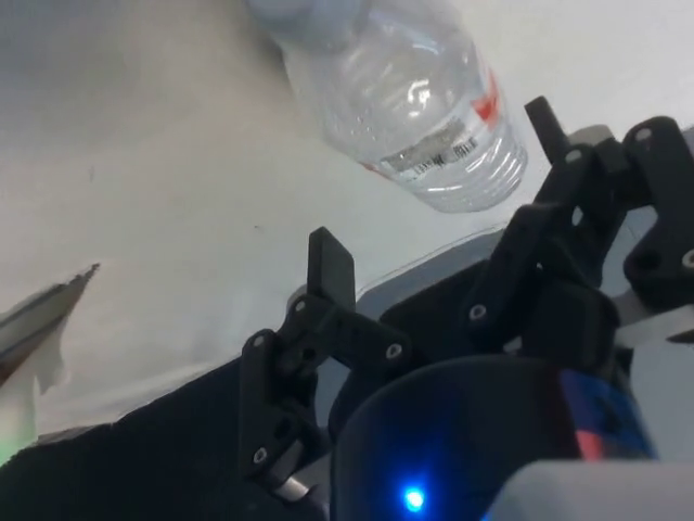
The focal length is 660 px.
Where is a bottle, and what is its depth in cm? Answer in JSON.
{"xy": [396, 86], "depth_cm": 21.2}
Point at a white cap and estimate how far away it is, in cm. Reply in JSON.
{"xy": [315, 24], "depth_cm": 17.9}
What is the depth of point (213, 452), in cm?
120.0
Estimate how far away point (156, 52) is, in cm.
23.5
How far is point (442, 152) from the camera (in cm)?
26.0
